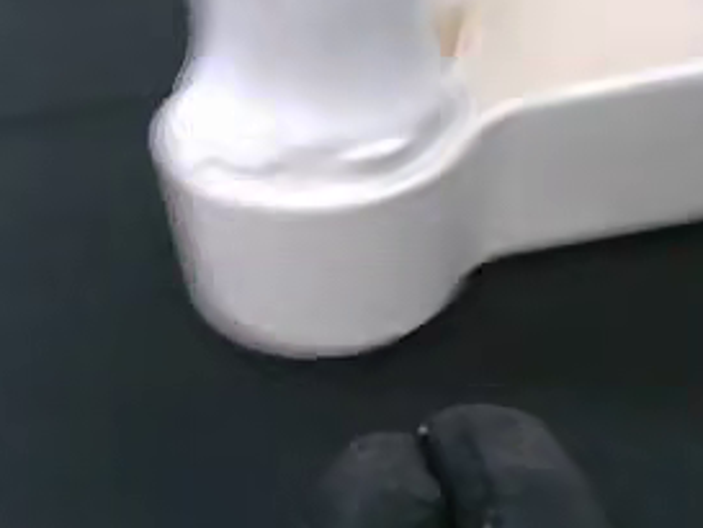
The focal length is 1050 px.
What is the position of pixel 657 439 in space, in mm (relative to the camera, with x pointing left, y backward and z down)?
(-62, -208, 35)

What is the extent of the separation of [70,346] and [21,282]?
0.031 metres

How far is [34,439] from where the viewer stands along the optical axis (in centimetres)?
22.2

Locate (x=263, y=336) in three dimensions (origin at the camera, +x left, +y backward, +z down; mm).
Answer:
(19, -231, 16)

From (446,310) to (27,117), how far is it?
161 mm

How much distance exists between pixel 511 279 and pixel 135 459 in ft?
0.307

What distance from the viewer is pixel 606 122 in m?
0.221

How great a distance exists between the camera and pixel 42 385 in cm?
23.4

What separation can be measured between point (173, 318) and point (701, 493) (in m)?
0.125

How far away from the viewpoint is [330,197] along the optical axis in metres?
0.205

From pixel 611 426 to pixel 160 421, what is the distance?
9.5 cm

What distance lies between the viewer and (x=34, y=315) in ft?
0.832

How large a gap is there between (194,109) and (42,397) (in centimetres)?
7.3

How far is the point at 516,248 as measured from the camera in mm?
240

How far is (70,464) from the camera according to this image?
0.708ft

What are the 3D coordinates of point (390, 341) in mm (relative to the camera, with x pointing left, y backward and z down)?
(-9, -229, 17)

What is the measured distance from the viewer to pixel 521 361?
225 millimetres

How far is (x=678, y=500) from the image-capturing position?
197mm
